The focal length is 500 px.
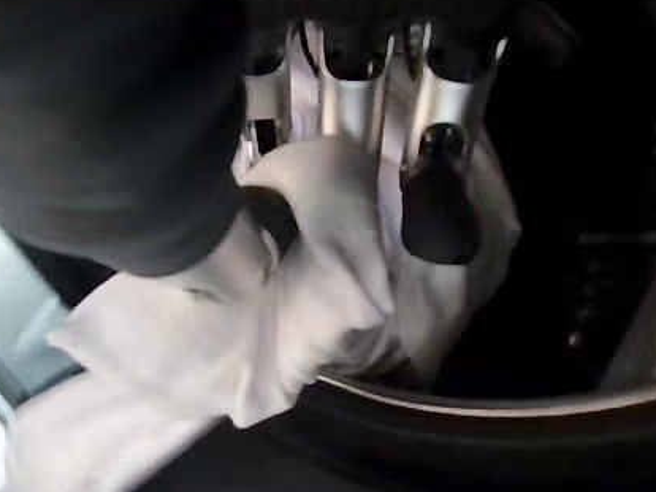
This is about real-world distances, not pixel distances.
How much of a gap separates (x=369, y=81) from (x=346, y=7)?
57 mm

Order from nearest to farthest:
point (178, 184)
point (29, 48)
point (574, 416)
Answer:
point (29, 48) → point (178, 184) → point (574, 416)

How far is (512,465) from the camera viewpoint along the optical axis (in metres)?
0.14

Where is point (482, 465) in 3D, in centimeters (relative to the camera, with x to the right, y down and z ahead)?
(4.6, 6.5, 14.7)

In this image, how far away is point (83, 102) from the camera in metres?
0.06

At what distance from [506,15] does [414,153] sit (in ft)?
0.15

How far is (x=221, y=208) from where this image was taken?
0.09 metres

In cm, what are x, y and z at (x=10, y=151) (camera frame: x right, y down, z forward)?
(-4.0, -1.2, 6.1)

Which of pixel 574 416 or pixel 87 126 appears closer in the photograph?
pixel 87 126

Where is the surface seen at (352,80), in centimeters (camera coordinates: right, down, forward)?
(0.6, -4.2, 13.5)

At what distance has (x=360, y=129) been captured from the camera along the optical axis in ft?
0.46

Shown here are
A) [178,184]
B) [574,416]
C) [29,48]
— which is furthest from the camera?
[574,416]

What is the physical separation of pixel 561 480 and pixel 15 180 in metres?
0.15

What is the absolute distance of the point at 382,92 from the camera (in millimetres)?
141

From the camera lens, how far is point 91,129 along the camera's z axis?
0.06 m

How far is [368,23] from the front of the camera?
0.09 metres

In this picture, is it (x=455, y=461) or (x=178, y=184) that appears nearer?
(x=178, y=184)

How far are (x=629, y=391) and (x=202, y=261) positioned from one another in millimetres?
117

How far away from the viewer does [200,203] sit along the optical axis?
8.4cm

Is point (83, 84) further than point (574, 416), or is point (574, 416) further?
point (574, 416)

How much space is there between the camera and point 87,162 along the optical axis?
0.213 ft
